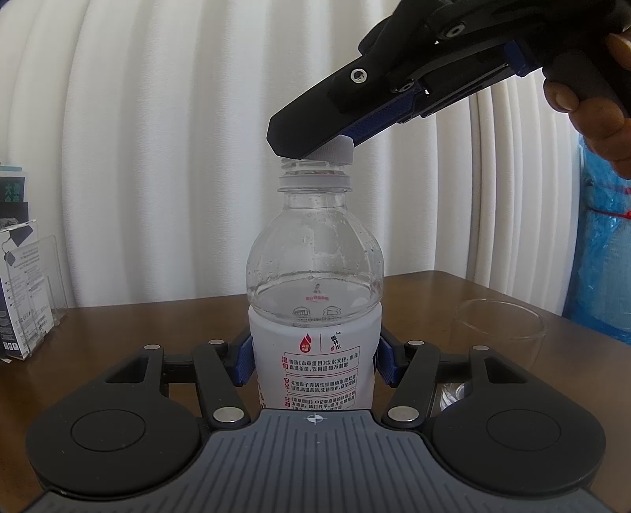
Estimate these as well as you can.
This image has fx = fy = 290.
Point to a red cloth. I can't see the red cloth here.
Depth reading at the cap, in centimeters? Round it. around 10 centimetres
